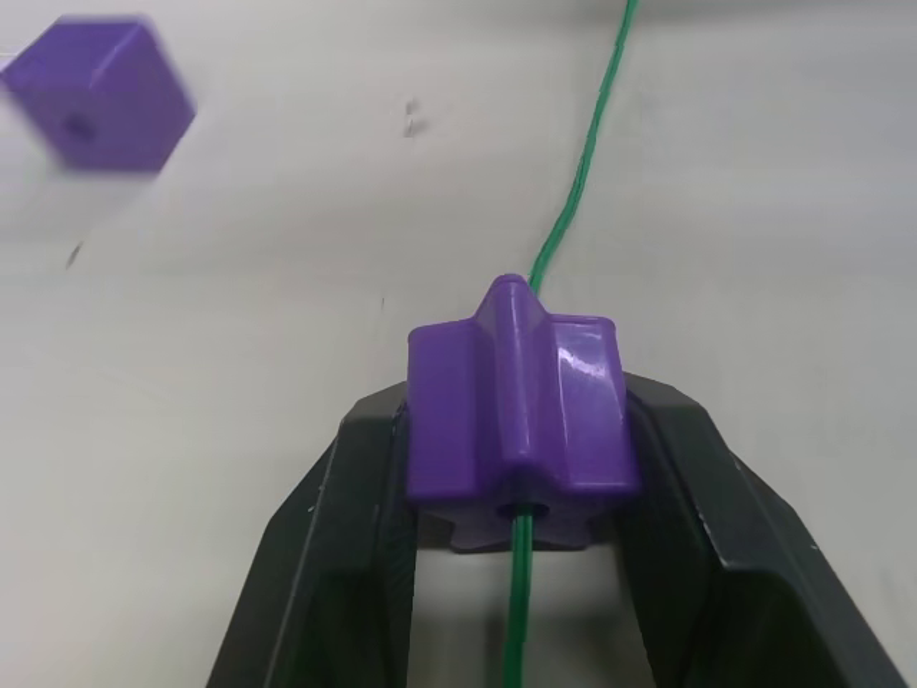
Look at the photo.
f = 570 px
<question>Do you know how wide the purple block at <517, 402> is (m)? Round it.</question>
<answer>0.03 metres</answer>
<question>How far from the camera would you say the purple block at <517, 402> is (m)? Round it.</question>
<answer>0.07 metres</answer>
